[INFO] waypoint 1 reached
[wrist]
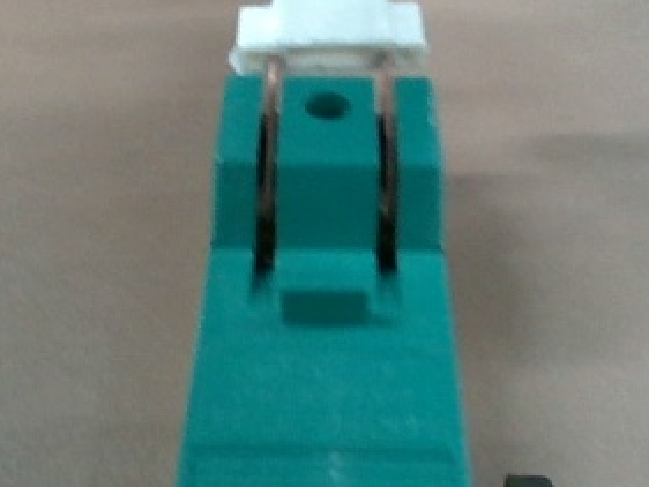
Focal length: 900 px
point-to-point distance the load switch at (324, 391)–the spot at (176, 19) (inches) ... 6.7
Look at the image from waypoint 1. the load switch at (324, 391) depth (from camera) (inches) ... 5.6
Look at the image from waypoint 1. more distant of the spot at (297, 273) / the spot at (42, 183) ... spot at (42, 183)
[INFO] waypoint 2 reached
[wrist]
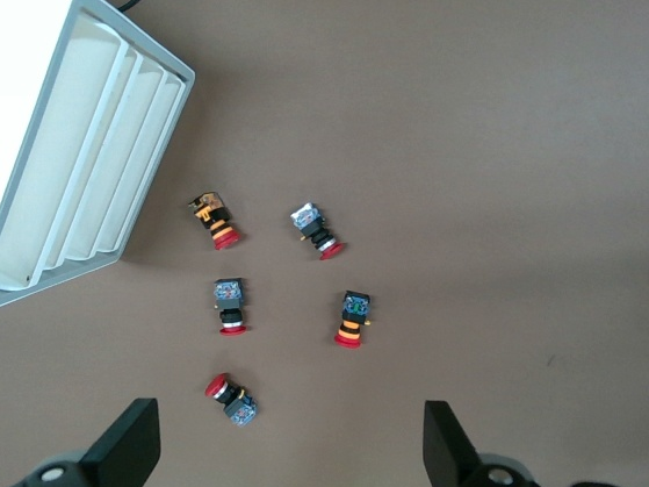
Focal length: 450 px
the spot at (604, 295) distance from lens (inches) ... 25.5
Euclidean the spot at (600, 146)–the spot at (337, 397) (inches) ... 20.2
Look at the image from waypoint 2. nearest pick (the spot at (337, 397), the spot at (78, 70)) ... spot at (78, 70)
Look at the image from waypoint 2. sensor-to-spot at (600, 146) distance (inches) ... 24.4
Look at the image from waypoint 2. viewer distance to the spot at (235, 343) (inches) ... 26.2
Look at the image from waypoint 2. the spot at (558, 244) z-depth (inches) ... 25.1
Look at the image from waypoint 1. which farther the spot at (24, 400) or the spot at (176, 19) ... spot at (176, 19)
